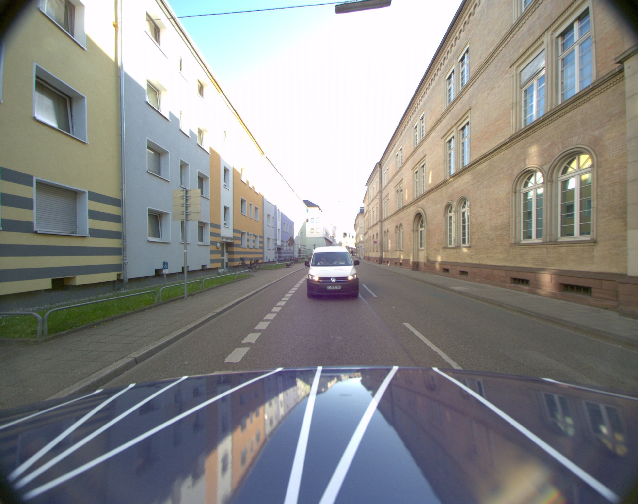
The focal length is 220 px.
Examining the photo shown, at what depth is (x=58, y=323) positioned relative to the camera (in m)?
4.59

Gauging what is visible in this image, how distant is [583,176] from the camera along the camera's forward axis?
21.1 ft

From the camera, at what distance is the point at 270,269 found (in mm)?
19604

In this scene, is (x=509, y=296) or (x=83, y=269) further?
(x=509, y=296)

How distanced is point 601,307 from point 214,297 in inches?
444

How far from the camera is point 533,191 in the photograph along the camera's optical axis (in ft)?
26.3

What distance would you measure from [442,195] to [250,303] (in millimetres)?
13233

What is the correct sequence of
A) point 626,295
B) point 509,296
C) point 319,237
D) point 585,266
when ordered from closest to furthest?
point 626,295
point 585,266
point 509,296
point 319,237

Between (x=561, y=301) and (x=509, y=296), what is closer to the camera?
(x=561, y=301)

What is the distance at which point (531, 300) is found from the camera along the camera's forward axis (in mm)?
7537

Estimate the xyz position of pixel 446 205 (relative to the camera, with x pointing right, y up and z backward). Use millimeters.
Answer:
(7727, 3002, -13679)

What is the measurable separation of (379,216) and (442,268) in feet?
60.0

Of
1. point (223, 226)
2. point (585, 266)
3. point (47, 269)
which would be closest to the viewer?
point (47, 269)

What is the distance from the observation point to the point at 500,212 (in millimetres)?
9356

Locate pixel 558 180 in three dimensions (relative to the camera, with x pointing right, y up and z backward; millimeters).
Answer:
(7581, 2341, -7116)

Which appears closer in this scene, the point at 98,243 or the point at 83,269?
the point at 83,269

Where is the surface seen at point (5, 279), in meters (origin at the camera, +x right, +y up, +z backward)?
(-6.93, -0.54, -4.93)

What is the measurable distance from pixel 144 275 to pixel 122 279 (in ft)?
3.51

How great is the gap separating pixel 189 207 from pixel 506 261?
39.1 ft

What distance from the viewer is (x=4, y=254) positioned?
4932 mm

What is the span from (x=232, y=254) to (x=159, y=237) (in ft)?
22.7

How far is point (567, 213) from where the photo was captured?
7.13 metres

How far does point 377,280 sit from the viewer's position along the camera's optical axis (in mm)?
13601
